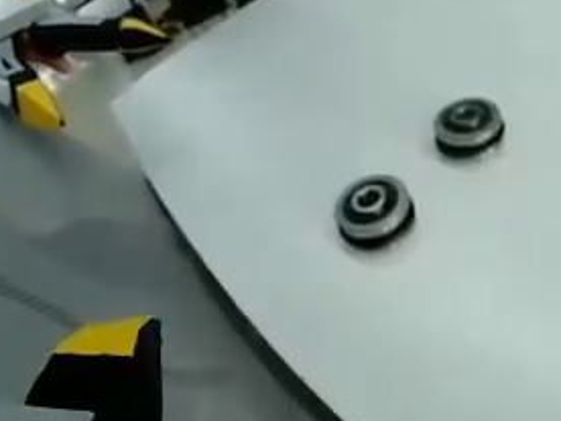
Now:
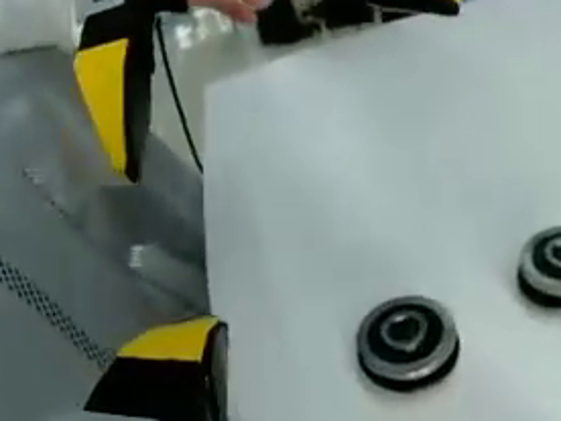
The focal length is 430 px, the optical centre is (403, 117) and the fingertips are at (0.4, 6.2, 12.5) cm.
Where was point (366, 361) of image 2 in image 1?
[346, 229]
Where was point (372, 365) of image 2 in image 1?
[351, 230]
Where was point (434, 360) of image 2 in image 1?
[397, 214]
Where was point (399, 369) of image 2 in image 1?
[372, 227]
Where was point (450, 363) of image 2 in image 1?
[410, 213]
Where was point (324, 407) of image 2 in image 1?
[323, 274]
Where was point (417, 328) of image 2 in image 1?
[378, 196]
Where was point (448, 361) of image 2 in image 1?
[408, 212]
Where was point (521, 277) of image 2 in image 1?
[438, 140]
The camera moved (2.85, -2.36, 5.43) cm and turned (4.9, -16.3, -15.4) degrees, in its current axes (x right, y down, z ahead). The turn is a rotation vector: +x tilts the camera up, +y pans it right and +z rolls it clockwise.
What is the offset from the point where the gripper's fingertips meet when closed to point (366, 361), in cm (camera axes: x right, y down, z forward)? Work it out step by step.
Same point in image 1: (346, 229)
Lens distortion: too large to triangulate
Depth ≈ 15.2 cm
Right of the camera ≈ -1.5 cm
Down from the camera ≈ 9.7 cm
Offset = (right, down, depth) - fingertips = (-1.5, 9.7, 15.2) - (0.4, 6.2, 12.5) = (-1.9, 3.5, 2.7) cm
Between the fingers? no
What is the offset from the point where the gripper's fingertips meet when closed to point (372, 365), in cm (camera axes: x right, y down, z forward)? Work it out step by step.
Same point in image 1: (351, 230)
Lens distortion: too large to triangulate
Depth ≈ 15.0 cm
Right of the camera ≈ -1.2 cm
Down from the camera ≈ 9.8 cm
Offset = (right, down, depth) - fingertips = (-1.2, 9.8, 15.0) - (0.4, 6.2, 12.5) = (-1.6, 3.6, 2.5) cm
Between the fingers? no
